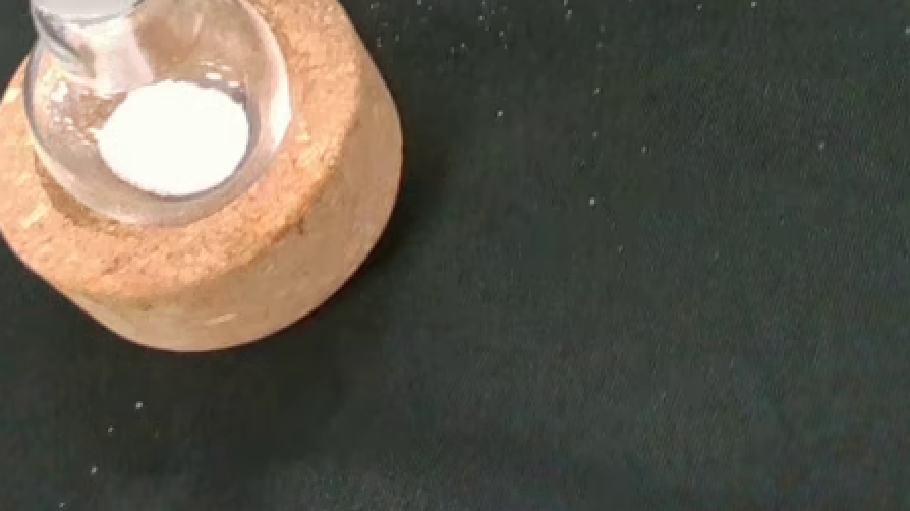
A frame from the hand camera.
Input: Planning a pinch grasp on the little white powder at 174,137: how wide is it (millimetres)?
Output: 23 millimetres.
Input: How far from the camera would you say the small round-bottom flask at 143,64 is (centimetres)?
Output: 21.5 centimetres.
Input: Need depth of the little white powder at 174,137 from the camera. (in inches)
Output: 8.8 inches.
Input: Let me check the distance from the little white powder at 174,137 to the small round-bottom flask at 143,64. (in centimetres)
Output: 1.7 centimetres.
